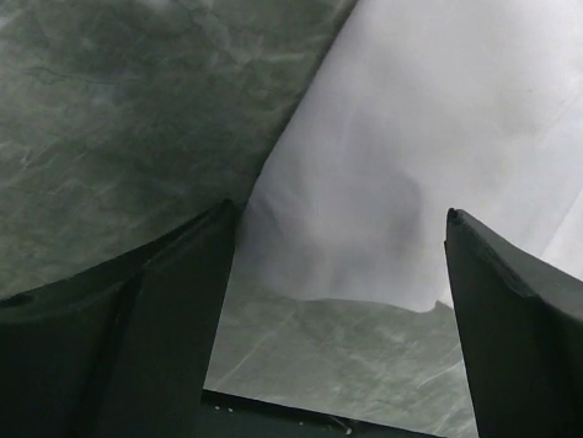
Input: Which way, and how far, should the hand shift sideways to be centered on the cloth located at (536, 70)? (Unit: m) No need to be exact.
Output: Right: 0.07 metres.
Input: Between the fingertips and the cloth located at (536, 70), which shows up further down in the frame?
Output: The fingertips.
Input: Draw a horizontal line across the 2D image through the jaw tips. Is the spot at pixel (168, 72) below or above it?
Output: Above.
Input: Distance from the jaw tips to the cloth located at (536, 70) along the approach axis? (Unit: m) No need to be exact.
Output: ~0.05 metres.
